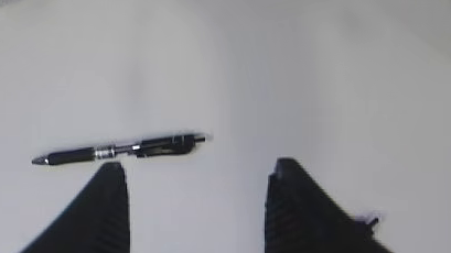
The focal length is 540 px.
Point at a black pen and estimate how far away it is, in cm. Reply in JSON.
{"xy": [178, 144], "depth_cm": 43.2}
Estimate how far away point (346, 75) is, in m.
0.421
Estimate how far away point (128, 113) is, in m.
0.452
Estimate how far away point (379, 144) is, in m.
0.405
